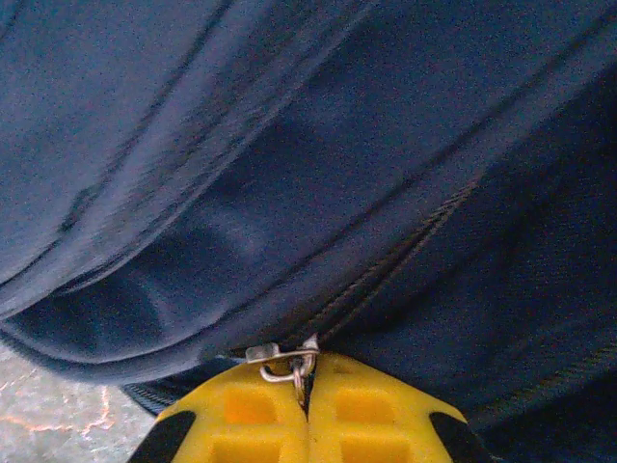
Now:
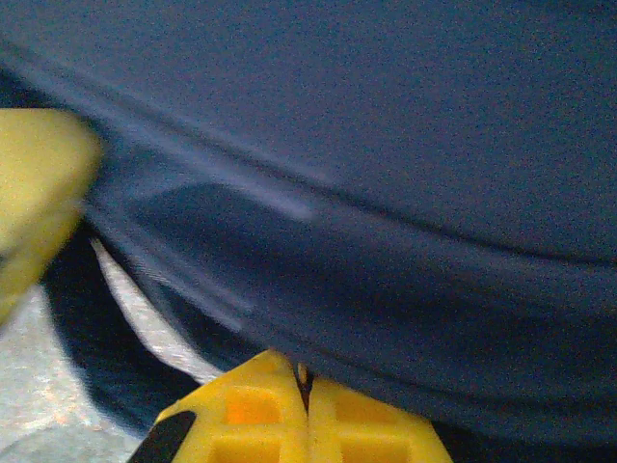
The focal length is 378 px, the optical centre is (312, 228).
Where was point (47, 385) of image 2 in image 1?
out of view
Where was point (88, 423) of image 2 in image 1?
out of view
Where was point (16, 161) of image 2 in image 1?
out of view
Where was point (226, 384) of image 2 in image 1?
on the gripper
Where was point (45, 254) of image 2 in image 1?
out of view
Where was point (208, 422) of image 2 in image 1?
on the gripper
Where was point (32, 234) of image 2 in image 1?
out of view
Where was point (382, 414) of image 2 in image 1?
on the gripper
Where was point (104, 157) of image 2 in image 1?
out of view
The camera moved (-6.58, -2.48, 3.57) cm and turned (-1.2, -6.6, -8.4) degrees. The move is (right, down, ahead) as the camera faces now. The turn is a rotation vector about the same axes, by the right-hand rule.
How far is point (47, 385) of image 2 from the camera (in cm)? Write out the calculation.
In image 1: out of view, so can't triangulate
Estimated depth ≈ 23.5 cm
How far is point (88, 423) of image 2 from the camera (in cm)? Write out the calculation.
In image 1: out of view, so can't triangulate
Estimated depth ≈ 21.8 cm
